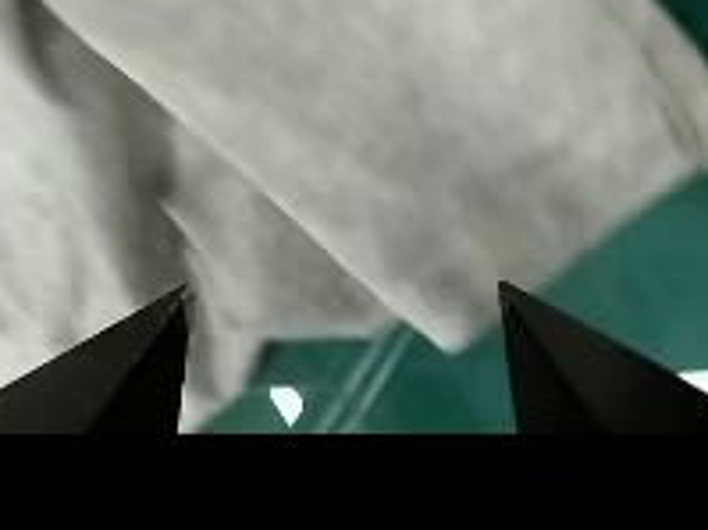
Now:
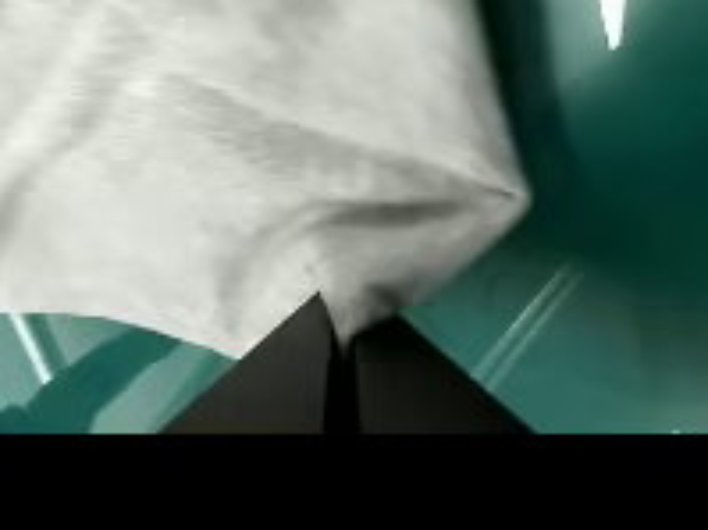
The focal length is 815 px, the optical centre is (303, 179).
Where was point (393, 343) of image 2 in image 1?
on the gripper
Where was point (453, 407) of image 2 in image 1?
on the gripper
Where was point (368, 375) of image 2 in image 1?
on the gripper
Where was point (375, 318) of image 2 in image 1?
on the gripper
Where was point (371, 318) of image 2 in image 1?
on the gripper
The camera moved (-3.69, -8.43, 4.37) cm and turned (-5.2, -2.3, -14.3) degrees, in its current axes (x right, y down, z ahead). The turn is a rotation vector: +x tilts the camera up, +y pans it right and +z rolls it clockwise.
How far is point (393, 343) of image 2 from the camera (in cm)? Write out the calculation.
Same point in image 1: it moves with the camera, so can't triangulate
Estimated depth ≈ 13.3 cm
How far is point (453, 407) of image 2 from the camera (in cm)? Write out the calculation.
Same point in image 1: it moves with the camera, so can't triangulate
Estimated depth ≈ 11.0 cm
